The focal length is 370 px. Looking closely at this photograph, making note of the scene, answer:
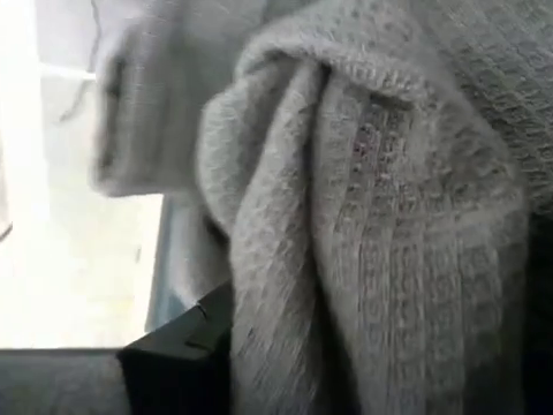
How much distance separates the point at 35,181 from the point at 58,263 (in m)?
0.065

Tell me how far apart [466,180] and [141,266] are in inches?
10.10

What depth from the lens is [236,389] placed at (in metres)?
0.063

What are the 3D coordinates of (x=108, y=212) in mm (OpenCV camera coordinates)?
(-119, 4, 278)

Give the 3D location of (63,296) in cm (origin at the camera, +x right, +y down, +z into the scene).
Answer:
(-16.9, 7.2, 31.2)

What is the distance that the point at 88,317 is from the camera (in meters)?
0.307

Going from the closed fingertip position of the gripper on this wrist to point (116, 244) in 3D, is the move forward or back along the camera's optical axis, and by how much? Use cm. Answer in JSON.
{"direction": "forward", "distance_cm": 17.3}

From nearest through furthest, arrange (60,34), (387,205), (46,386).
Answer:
1. (46,386)
2. (387,205)
3. (60,34)

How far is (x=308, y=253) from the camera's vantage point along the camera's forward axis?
63 mm

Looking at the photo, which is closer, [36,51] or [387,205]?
[387,205]

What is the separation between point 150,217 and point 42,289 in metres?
0.133

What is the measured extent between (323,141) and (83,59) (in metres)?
0.253

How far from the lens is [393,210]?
0.061 metres

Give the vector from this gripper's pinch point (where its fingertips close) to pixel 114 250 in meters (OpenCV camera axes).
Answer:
(-0.138, 0.011, 0.175)

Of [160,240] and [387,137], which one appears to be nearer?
[387,137]

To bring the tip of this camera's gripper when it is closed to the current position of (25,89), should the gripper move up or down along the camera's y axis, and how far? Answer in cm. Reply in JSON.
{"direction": "up", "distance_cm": 10.5}

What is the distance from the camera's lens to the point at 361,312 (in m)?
0.059

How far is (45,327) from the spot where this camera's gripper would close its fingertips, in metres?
0.316

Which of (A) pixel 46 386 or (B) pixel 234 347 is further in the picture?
(B) pixel 234 347

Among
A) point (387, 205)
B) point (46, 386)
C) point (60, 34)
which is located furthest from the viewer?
point (60, 34)

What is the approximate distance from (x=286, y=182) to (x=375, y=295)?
0.024 meters

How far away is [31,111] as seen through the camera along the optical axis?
0.286 meters

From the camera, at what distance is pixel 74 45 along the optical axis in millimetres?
260

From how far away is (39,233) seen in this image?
0.308 meters

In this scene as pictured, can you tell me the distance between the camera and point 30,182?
30.1cm

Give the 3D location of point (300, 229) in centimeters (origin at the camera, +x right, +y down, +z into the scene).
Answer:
(0.4, 0.4, 6.3)
